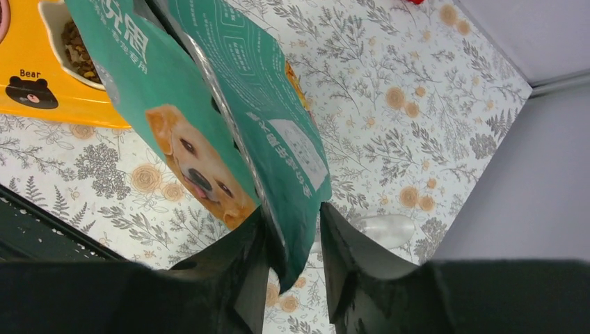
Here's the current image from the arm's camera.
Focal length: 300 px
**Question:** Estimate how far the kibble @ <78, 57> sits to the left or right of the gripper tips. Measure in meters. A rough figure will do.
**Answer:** Estimate: 0.27 meters to the left.

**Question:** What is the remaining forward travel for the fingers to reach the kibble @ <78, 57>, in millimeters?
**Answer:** Roughly 265 millimeters ahead of the tips.

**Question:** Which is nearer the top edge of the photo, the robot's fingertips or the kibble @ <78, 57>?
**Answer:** The kibble @ <78, 57> is nearer the top of the photo than the robot's fingertips.

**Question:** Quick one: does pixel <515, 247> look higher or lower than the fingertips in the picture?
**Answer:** Pixel <515, 247> is lower in the picture.

